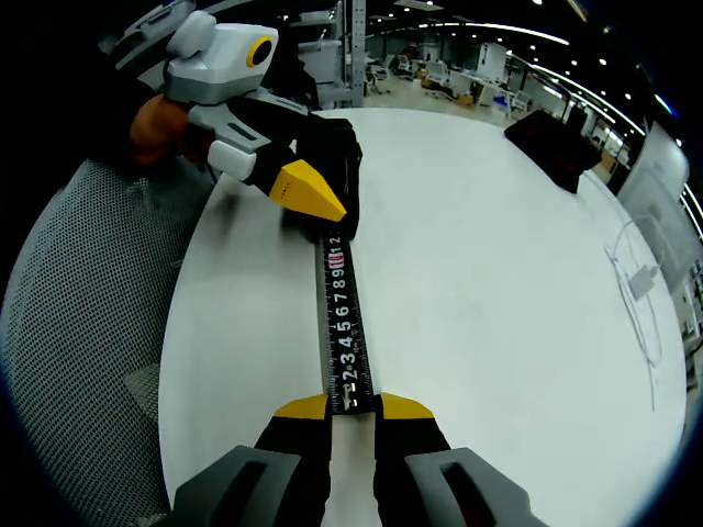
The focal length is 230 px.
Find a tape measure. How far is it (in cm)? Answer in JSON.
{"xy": [349, 389], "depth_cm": 10.7}
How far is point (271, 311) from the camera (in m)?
0.154
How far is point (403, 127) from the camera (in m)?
0.330
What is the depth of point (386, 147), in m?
0.280
